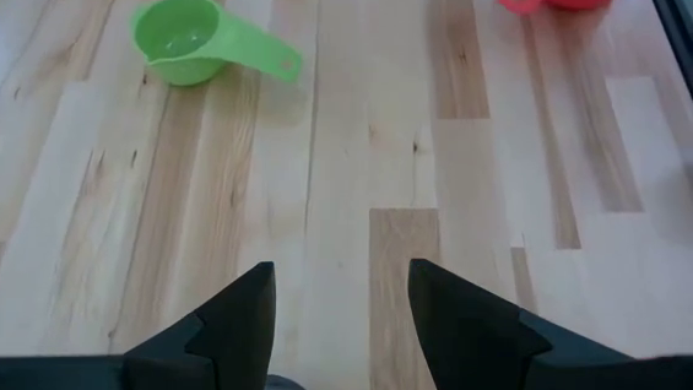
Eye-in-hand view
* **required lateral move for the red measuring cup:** right
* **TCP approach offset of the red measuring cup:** 10 inches
